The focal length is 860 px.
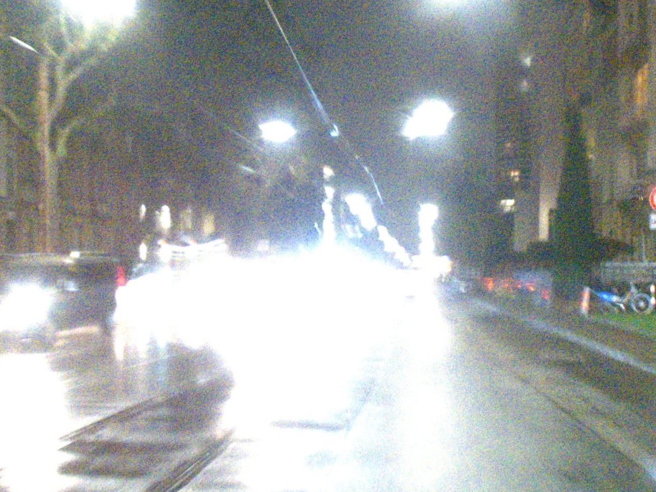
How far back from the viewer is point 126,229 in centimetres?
6019

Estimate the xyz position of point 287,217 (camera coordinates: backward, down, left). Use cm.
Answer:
(-7372, -234, 350)

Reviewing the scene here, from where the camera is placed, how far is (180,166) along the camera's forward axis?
124 feet

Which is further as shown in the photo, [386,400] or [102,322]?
[102,322]

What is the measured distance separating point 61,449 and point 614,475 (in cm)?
476

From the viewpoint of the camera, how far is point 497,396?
1125cm

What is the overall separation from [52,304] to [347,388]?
7.81 metres

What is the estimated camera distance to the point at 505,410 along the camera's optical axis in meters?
9.89

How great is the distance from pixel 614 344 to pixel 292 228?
184 feet

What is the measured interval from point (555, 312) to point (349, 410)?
24648mm

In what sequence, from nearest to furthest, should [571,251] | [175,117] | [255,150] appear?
[571,251], [175,117], [255,150]

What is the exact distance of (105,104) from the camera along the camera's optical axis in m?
35.0

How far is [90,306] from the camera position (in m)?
18.4

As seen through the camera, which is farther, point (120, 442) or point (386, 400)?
point (386, 400)

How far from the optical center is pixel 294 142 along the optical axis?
177 feet

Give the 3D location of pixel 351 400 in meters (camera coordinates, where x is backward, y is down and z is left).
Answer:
(-10.46, 1.80, -0.29)

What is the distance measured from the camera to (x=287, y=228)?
242 feet

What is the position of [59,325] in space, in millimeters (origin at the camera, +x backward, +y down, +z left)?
(-16881, 1494, 5252)

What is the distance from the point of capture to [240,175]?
47737 mm

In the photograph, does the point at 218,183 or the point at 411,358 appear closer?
the point at 411,358

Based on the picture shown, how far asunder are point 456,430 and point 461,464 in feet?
4.92

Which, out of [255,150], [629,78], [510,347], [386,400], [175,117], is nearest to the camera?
[386,400]

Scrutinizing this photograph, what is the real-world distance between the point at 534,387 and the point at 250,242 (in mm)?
45072
